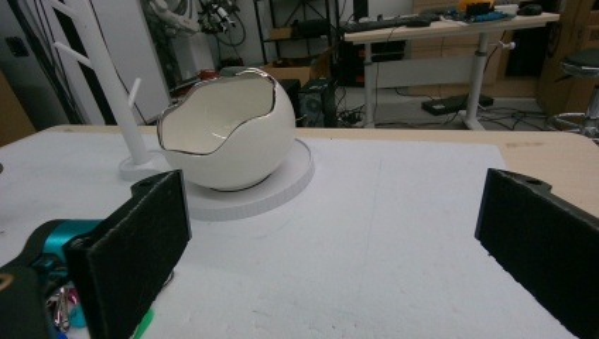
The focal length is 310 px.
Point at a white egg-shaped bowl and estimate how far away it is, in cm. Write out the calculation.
Position in the image: (233, 151)
Endpoints: (163, 151), (294, 115)
Size in pixels = sqrt((294 - 163)^2 + (151 - 115)^2) = 136 px
Physical size ≈ 12.4 cm
Distance from the camera = focal length * physical size / size in pixels = 310 * 12.4 / 136 = 28.3 cm
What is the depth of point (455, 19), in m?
1.265
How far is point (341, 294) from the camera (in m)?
0.205
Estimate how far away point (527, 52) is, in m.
2.050
